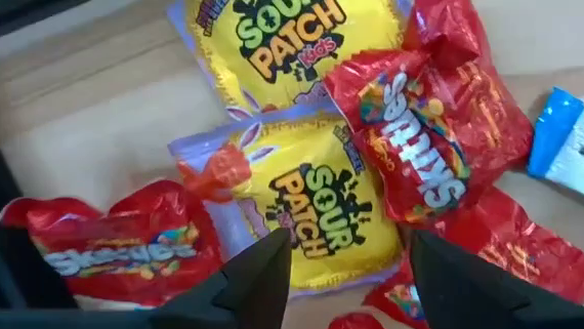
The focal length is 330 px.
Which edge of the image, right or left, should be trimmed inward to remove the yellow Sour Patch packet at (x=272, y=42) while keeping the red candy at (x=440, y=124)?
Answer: left
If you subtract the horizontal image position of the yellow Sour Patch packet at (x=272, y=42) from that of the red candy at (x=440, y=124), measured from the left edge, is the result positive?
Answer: yes
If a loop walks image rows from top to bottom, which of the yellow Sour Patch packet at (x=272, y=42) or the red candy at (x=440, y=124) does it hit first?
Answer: the yellow Sour Patch packet
